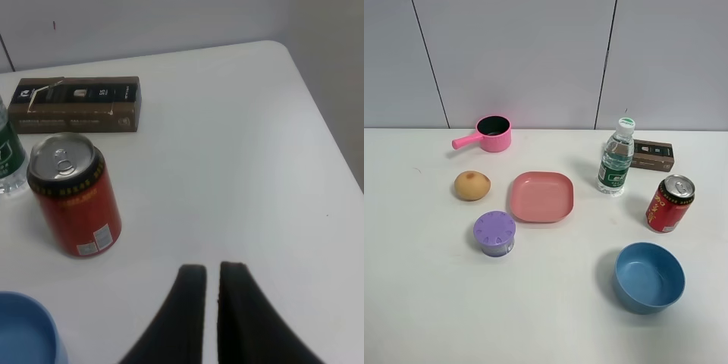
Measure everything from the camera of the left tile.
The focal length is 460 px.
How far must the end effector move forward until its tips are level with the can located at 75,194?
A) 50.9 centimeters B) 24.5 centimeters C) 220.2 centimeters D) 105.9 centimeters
B)

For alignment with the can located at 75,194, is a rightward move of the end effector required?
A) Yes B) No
B)

